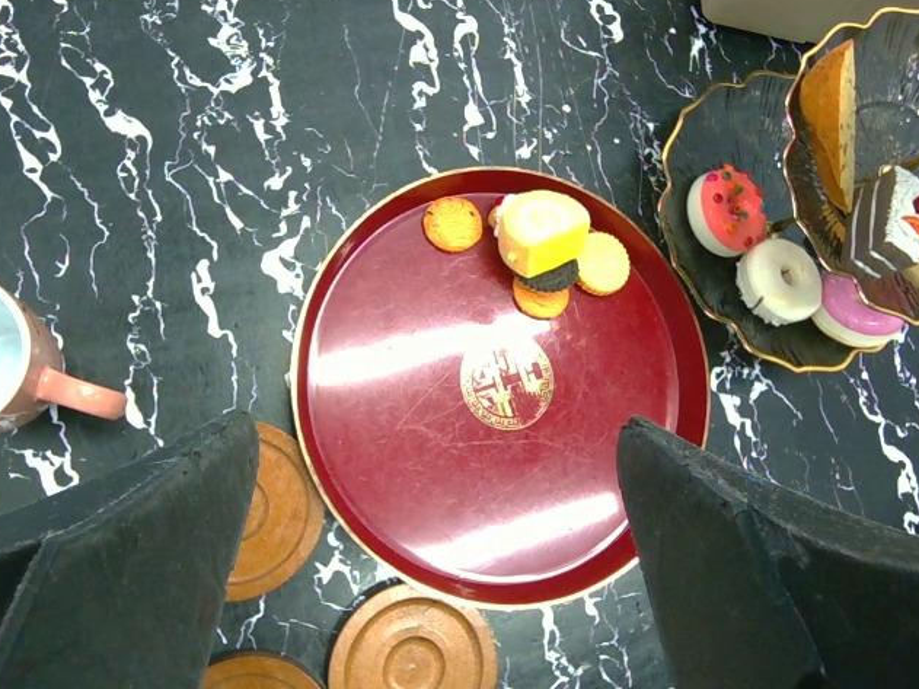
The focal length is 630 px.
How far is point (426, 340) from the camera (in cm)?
44.0
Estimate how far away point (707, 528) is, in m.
0.097
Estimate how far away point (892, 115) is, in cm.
39.8
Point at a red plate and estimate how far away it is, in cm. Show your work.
Position in the image: (466, 401)
Edge pixels: (389, 565), (602, 201)
Apparent size = sqrt((602 - 389)^2 + (565 - 201)^2) = 422 px
True size ≈ 29.9 cm
Distance from the camera = focal length * true size / apparent size = 630 * 29.9 / 422 = 44.6 cm
